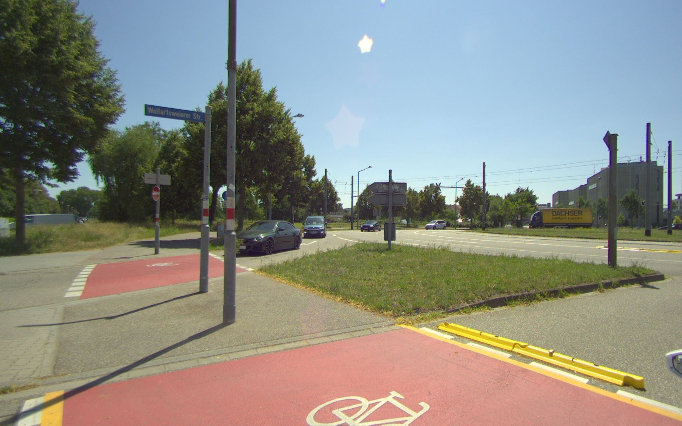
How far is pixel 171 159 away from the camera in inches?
1316

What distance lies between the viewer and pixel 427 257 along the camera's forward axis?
1129 cm

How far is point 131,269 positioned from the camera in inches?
371

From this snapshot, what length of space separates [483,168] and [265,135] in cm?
3336

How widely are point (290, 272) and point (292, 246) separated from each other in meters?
8.70

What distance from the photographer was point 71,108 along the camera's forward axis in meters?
16.0

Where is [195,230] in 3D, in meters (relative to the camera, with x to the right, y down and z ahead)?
(-12.65, 1.23, 29.84)

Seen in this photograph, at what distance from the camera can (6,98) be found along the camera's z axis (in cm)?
1441

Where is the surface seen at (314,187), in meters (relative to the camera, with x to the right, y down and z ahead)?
(-3.64, -3.46, 44.51)

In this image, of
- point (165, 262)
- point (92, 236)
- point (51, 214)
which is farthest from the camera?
point (51, 214)

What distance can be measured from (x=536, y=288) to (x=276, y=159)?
18671 millimetres

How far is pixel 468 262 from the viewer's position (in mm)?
9935

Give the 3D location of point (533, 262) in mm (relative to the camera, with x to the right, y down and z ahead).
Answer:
(5027, 1206, 9254)

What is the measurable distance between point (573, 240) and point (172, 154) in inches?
1312

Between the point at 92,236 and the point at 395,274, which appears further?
the point at 92,236

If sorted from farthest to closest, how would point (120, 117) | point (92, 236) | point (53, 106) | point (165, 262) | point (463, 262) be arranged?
point (92, 236)
point (120, 117)
point (53, 106)
point (165, 262)
point (463, 262)

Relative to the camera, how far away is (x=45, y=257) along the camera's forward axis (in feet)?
38.7

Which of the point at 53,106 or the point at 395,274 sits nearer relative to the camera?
the point at 395,274

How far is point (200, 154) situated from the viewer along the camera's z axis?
21667mm

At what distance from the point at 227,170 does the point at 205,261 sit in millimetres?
10320

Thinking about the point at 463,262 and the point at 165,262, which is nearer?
the point at 463,262

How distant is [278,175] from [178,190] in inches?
520

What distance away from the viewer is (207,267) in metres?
9.79
